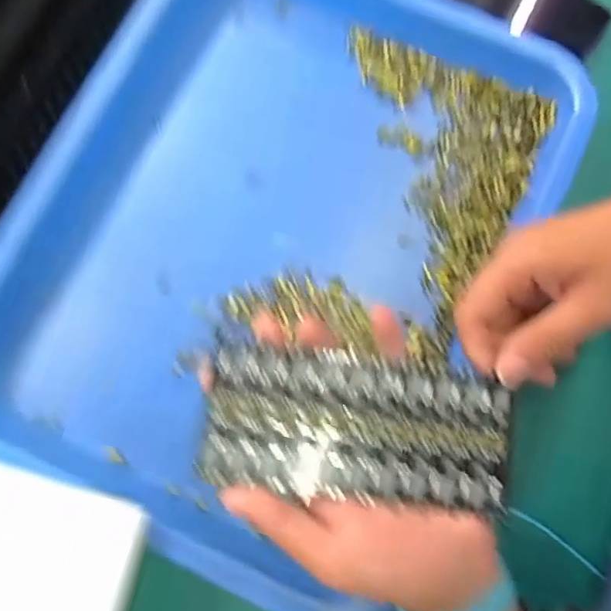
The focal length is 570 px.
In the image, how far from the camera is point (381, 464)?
305mm

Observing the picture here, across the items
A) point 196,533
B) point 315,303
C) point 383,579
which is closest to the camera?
point 383,579

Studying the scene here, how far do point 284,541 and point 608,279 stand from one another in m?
0.208

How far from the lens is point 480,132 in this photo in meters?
0.440

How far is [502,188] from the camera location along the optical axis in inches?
16.82

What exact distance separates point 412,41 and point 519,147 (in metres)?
0.119

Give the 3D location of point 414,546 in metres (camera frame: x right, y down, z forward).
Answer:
(0.057, 0.122, 0.291)

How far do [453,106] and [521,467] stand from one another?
0.952 ft

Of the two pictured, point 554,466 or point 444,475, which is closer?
point 444,475

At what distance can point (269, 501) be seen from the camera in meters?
0.298

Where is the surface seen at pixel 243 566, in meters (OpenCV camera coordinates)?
(-0.036, 0.161, 0.359)

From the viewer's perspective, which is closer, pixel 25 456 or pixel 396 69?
pixel 25 456

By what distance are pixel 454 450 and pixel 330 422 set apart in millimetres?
68

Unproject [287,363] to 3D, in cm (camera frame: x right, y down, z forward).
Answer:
(-0.8, 3.2, 31.6)

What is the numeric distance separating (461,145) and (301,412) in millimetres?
252

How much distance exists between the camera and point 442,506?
11.82 inches

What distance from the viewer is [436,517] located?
11.73 inches

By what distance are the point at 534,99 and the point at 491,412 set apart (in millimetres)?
266

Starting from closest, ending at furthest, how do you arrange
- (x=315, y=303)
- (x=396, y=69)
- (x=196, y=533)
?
1. (x=196, y=533)
2. (x=315, y=303)
3. (x=396, y=69)

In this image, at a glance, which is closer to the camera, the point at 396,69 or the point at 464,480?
the point at 464,480

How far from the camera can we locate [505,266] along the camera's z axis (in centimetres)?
29.9

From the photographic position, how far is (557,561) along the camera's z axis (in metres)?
0.391

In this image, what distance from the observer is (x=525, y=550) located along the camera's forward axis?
15.70 inches
